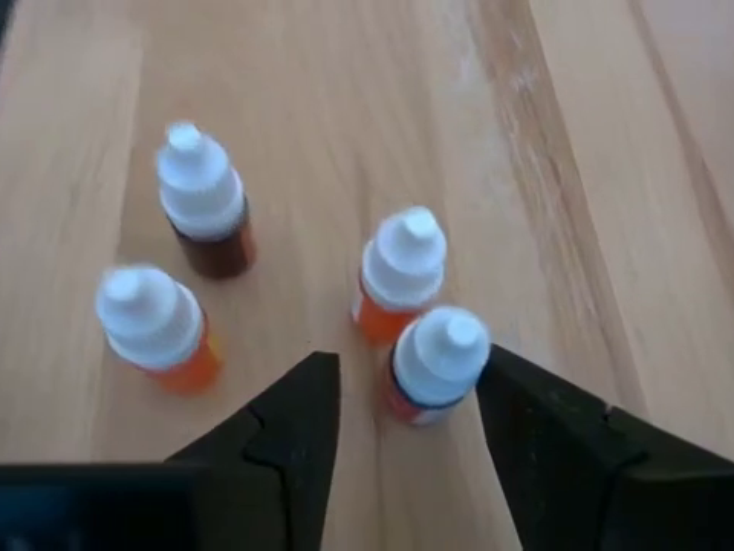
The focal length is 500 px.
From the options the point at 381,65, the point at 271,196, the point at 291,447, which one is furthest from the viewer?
the point at 381,65

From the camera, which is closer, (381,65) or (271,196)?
(271,196)

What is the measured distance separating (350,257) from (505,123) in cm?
7.3

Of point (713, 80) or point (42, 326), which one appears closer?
point (42, 326)

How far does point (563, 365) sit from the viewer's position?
0.439ft

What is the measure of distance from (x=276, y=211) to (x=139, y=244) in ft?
0.125

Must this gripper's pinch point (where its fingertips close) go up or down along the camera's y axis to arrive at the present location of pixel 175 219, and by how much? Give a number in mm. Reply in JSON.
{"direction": "up", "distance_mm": 31}

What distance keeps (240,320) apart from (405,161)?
0.230 ft

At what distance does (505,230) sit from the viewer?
14.9 centimetres

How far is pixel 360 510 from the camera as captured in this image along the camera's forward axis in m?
0.114

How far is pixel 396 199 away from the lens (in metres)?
0.149

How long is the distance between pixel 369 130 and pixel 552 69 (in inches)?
2.92

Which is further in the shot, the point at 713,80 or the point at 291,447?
the point at 713,80

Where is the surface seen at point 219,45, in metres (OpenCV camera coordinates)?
(-0.050, -0.078, 0.166)

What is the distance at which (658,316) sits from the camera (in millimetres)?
143

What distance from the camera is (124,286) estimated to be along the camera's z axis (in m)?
0.084

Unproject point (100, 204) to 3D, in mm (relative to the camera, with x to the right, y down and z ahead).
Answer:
(-75, -20, 138)

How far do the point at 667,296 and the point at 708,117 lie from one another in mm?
77

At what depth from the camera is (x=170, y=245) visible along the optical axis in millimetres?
135

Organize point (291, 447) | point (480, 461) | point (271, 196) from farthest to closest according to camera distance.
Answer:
point (271, 196), point (480, 461), point (291, 447)

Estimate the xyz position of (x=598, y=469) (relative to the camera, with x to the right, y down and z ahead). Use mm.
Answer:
(29, 24, 61)

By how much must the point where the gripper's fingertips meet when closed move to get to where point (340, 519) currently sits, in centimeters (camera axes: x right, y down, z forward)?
(-1.6, 3.7, 0.4)

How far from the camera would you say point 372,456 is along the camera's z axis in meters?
0.119

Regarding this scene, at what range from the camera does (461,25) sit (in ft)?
0.597

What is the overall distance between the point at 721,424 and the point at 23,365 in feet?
0.589

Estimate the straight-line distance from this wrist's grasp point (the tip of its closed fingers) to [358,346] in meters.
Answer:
0.024

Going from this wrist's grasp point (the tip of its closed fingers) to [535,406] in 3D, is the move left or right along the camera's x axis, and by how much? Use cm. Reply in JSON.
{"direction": "right", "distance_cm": 1.7}
